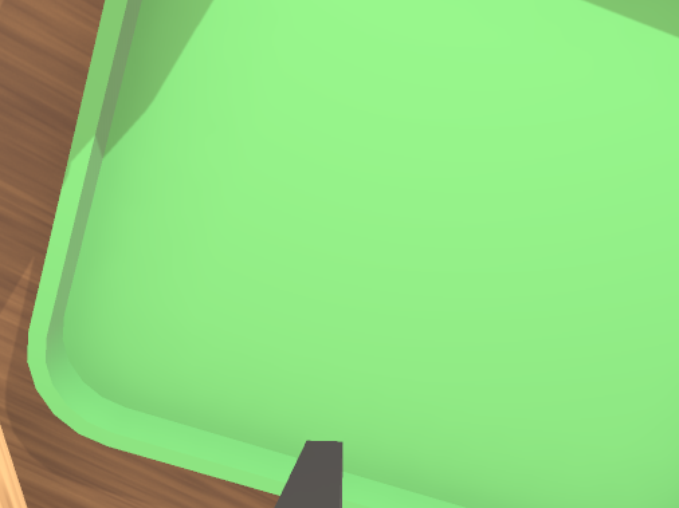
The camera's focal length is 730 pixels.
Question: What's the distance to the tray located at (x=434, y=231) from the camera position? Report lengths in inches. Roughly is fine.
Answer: 9 inches

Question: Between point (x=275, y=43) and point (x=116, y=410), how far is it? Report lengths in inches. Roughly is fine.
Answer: 5 inches

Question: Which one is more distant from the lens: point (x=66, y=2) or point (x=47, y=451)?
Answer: Point (x=47, y=451)

